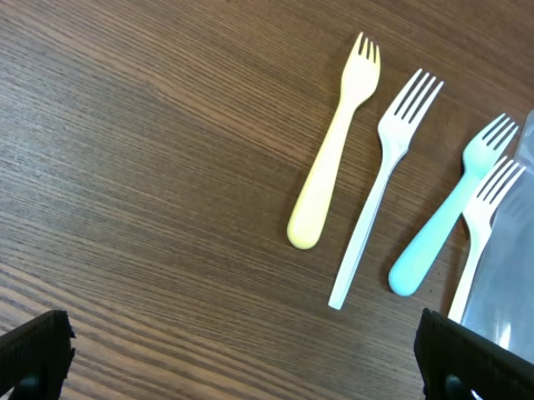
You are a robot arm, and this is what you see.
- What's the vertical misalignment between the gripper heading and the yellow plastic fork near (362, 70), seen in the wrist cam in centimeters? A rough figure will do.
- You need 4 cm up.
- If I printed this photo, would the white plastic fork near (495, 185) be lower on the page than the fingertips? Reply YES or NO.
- NO.
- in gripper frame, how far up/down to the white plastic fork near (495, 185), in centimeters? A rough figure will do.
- You'd move 4 cm down.
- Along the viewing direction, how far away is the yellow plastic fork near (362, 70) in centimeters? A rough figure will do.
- Approximately 25 cm.
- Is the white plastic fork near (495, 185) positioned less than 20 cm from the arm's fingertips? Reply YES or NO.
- NO
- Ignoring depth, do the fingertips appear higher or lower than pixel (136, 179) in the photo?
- In the photo, the fingertips appear lower than pixel (136, 179).
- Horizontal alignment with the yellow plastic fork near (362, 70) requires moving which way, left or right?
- Hmm, right.
